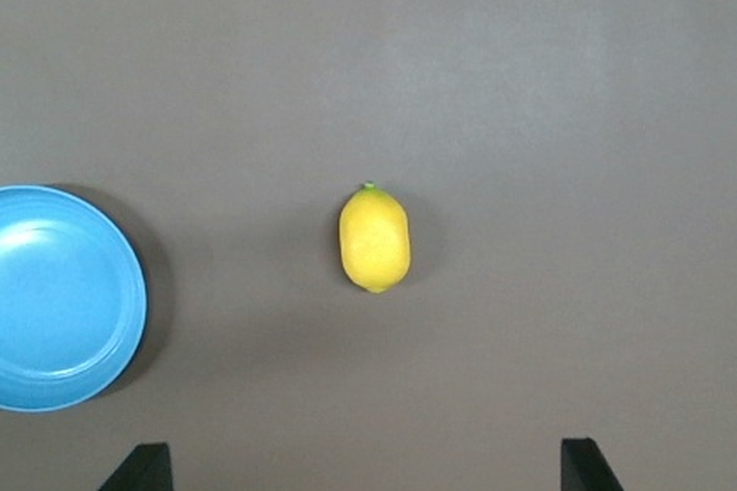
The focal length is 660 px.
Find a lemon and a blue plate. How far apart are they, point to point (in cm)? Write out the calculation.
Lemon: pixel (376, 248), depth ≈ 53.4 cm
Blue plate: pixel (26, 290), depth ≈ 57.4 cm
Difference in the image plane ≈ 31.1 cm
Depth difference = 57.4 - 53.4 = 4.0 cm
Straight-line distance = √(difference in the image plane² + depth difference²) = √(31.1² + 4.0²) = 31.4 cm
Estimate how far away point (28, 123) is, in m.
0.57
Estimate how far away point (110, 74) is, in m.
0.57
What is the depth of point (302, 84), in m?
0.58
